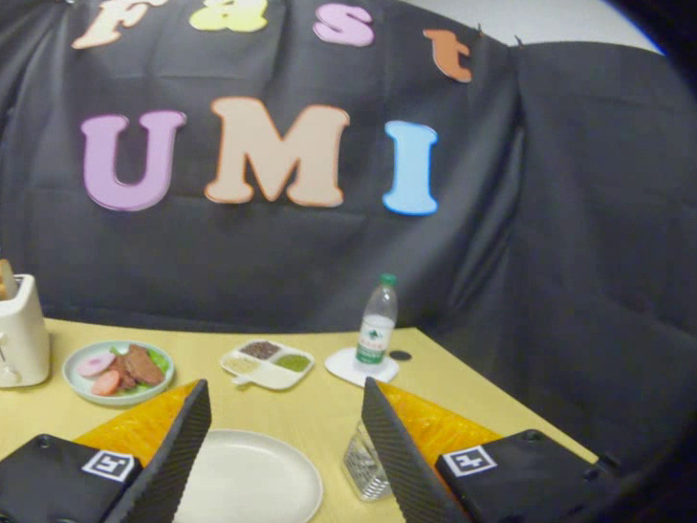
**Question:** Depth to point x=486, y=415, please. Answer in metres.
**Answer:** 0.500 m.

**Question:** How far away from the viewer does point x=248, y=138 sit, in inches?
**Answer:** 27.0 in.

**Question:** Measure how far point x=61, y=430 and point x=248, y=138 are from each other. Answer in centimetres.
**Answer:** 78.1 cm.

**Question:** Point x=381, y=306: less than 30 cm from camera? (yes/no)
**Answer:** No.

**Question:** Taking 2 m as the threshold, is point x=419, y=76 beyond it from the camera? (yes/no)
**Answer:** No.

